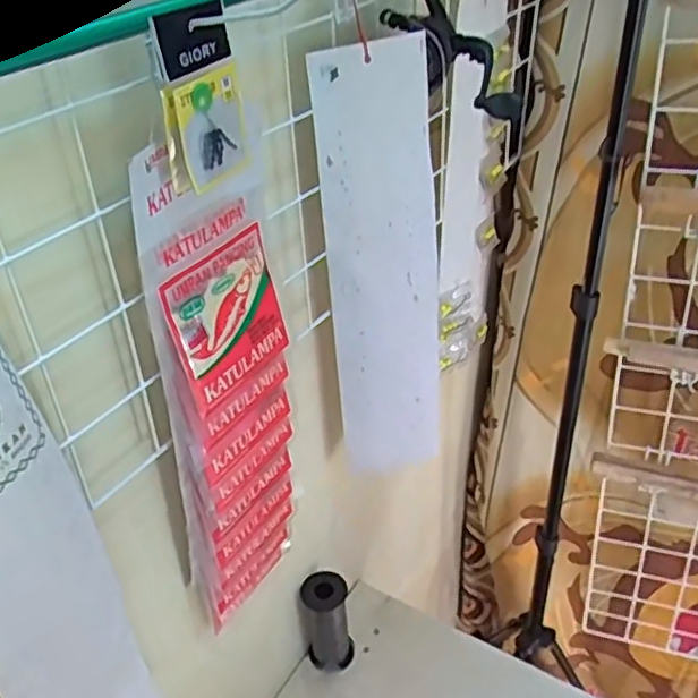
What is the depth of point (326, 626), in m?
0.80
